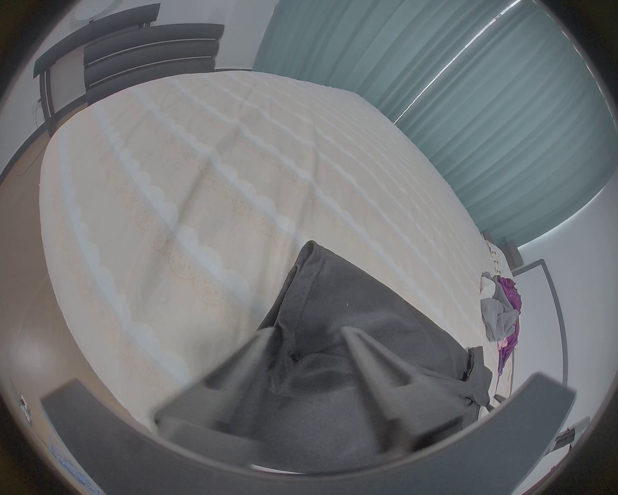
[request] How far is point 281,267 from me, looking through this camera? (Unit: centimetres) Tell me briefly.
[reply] The scene depth at point 281,267 is 14.9 centimeters.
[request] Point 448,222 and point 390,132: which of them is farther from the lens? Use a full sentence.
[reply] Depth comparison of point 448,222 and point 390,132: the farther is point 390,132.
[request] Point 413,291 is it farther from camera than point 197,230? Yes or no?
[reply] yes
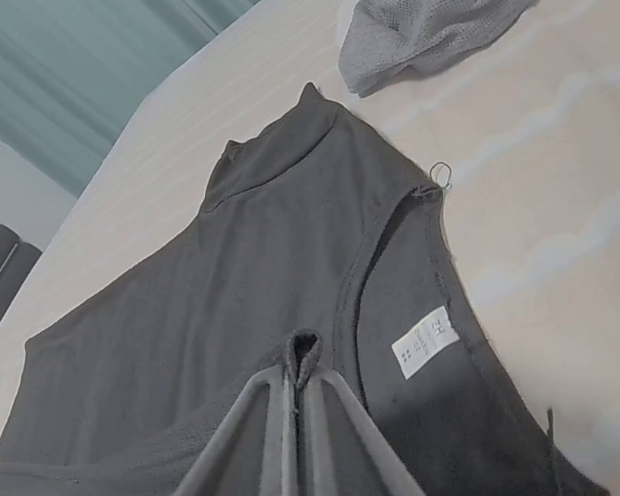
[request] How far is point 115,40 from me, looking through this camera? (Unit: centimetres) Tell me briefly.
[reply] The scene depth at point 115,40 is 153.4 centimeters.
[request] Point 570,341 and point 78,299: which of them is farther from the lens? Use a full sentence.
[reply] Depth comparison of point 570,341 and point 78,299: the farther is point 78,299.
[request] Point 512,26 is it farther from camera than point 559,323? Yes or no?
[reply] yes
